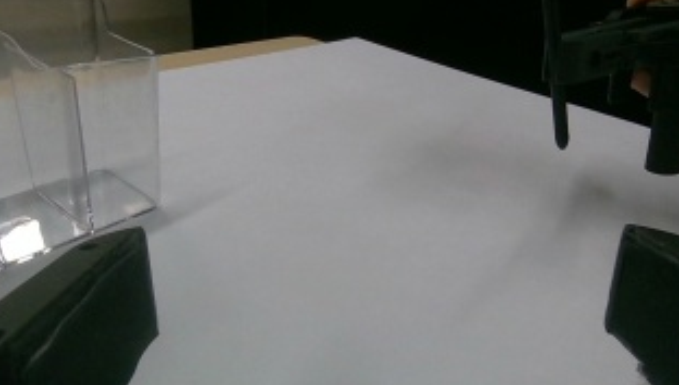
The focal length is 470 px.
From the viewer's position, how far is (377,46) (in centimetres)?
69.7

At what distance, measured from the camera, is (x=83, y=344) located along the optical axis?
65mm

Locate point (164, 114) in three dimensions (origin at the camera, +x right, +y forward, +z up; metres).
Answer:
(-0.138, 0.374, 0.062)

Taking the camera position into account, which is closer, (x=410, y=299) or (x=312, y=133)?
(x=410, y=299)

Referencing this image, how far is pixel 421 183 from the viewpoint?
1.132 feet

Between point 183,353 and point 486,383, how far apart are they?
0.12m

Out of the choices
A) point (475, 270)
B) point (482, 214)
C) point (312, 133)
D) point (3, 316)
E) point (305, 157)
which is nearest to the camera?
point (3, 316)

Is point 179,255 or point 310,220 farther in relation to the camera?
point 310,220

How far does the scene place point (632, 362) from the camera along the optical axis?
22.2cm

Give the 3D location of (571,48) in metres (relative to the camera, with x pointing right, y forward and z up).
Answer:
(0.123, 0.254, 0.076)

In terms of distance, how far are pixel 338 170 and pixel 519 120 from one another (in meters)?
0.27

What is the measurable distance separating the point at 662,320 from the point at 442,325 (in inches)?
6.14

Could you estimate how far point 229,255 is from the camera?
0.24m

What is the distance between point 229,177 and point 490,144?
24.9 centimetres

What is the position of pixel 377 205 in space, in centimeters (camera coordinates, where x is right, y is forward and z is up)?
(2.5, 30.8, -0.9)

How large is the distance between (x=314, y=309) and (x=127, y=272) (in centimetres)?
14.6

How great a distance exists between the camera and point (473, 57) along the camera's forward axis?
1.24 meters

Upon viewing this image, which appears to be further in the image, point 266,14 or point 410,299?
point 266,14

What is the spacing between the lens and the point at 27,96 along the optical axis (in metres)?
0.18

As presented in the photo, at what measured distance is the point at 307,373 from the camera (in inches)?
7.28

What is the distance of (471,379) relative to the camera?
0.20m

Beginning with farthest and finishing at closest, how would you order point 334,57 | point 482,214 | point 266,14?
point 266,14 > point 334,57 > point 482,214

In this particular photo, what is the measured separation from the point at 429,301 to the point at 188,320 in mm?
116
